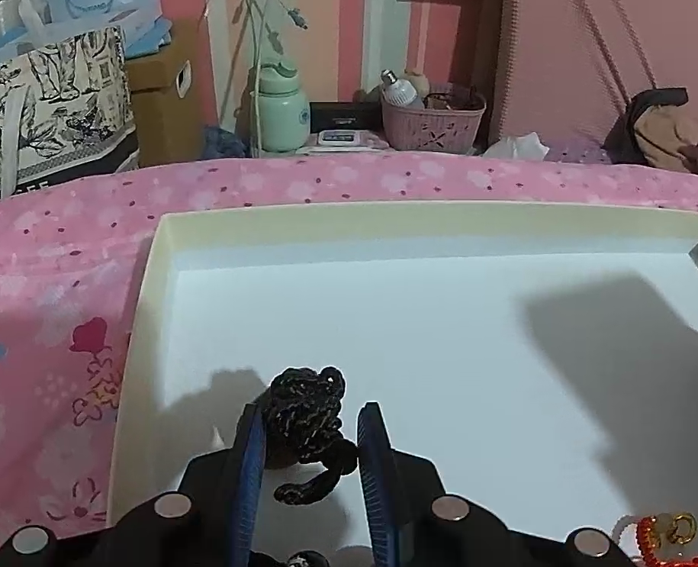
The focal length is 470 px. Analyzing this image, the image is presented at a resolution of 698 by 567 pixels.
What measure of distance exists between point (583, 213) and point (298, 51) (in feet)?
2.425

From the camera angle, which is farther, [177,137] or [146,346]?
[177,137]

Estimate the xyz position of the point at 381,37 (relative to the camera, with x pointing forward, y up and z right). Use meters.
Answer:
(0.812, 0.469, 0.069)

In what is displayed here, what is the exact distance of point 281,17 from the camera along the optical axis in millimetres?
746

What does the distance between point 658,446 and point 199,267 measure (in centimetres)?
21.9

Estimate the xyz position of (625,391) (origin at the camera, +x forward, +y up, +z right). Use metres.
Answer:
(0.179, -0.045, 0.123)

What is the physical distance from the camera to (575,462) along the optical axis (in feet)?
0.511

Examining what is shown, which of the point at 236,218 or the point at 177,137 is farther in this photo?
the point at 177,137

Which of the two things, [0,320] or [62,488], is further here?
[0,320]

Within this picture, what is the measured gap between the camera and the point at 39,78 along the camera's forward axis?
381mm

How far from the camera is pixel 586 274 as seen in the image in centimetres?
22.6

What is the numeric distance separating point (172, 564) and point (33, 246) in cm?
21.1

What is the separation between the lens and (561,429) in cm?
16.6

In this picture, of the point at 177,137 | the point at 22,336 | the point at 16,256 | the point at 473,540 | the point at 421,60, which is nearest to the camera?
the point at 473,540

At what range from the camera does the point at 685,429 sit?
16.6 centimetres

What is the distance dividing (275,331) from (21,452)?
0.114 m

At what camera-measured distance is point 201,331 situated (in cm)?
18.5

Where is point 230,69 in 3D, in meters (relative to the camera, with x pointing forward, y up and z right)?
(0.806, 0.407, -0.215)

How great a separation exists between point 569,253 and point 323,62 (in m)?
0.739

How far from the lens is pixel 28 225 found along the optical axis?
0.216 metres

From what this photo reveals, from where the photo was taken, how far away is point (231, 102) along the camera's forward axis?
85.2 centimetres

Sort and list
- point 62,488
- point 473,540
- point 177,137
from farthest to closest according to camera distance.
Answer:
point 177,137
point 62,488
point 473,540

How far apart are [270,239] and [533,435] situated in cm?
13.6
